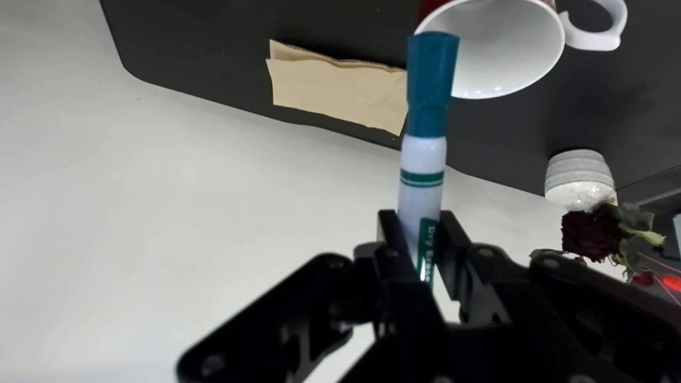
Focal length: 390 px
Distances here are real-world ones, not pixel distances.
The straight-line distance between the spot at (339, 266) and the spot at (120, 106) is 511 mm.
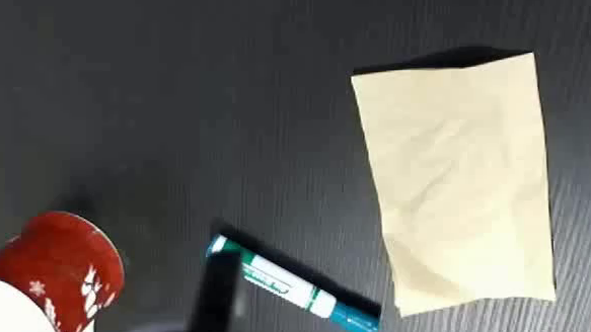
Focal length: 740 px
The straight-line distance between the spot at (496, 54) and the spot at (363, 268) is 176 mm.
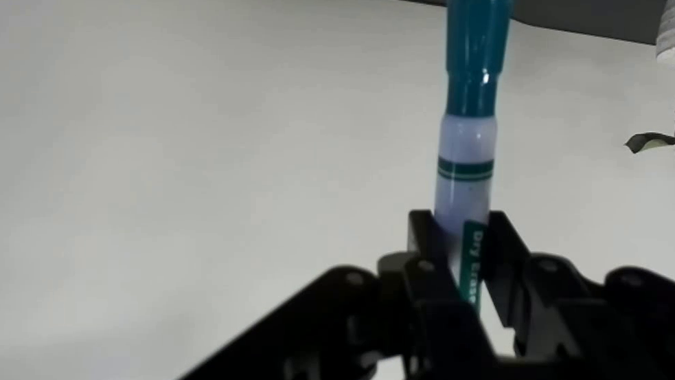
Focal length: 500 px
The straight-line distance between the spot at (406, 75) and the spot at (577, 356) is 450 mm.
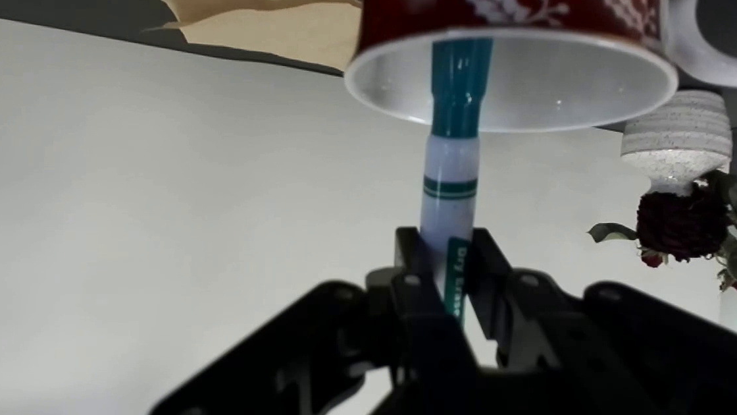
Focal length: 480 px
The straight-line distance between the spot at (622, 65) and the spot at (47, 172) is 468 mm.
